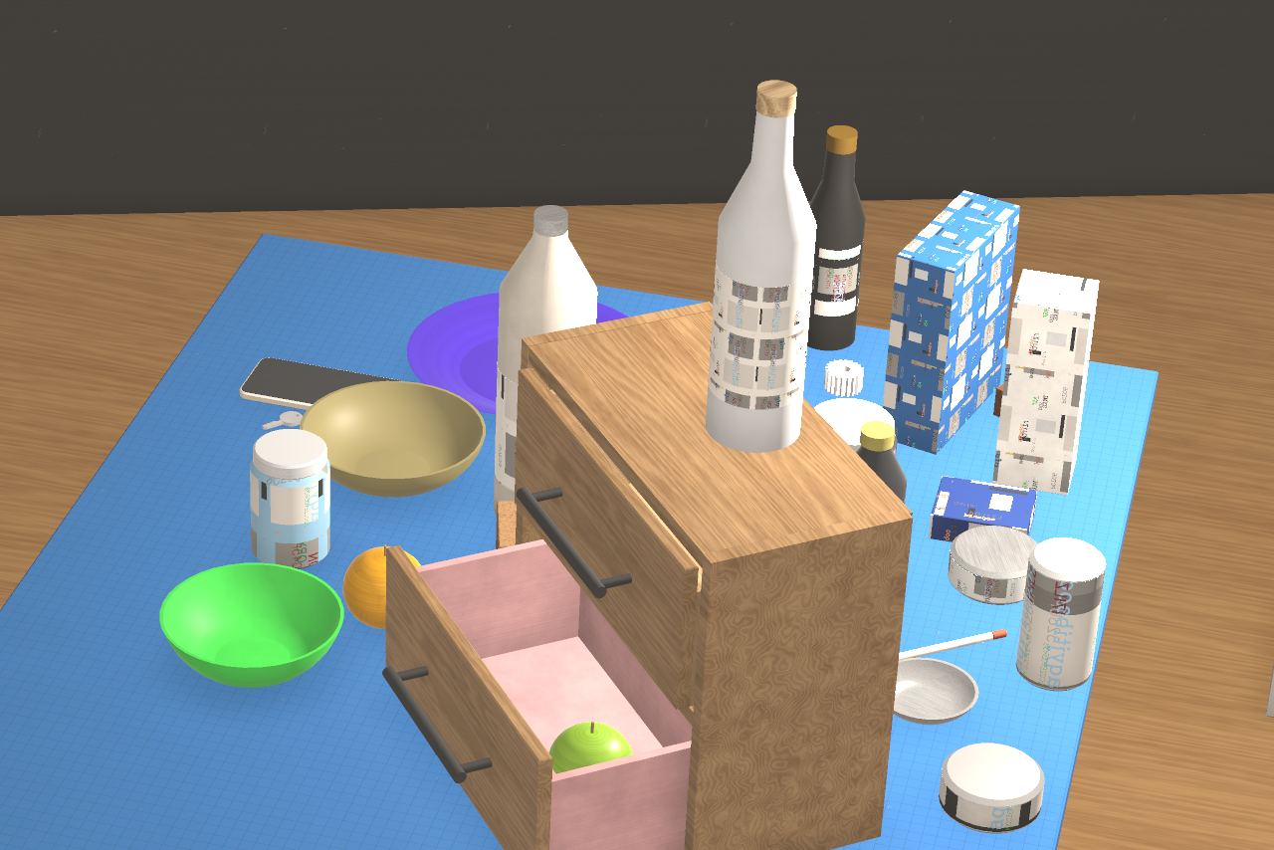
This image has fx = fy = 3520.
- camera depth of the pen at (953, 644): 3.11 m.
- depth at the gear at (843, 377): 3.46 m.
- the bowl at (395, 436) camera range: 3.36 m.
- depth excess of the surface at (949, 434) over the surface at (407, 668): 0.45 m.
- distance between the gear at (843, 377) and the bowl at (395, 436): 0.45 m.
